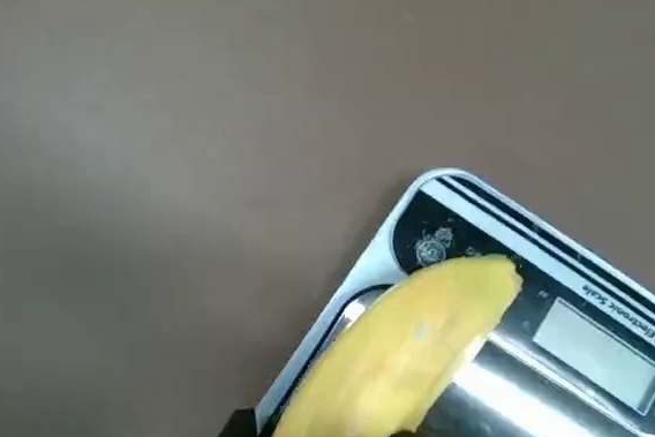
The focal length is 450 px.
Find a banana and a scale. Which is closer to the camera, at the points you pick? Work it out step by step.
Banana: at (388, 383), depth ≈ 13.0 cm
Scale: at (586, 338), depth ≈ 17.7 cm
Depths: 13.0 < 17.7
Closer: banana
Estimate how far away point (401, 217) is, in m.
0.183
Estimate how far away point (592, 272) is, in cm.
18.1
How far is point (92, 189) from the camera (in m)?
0.193
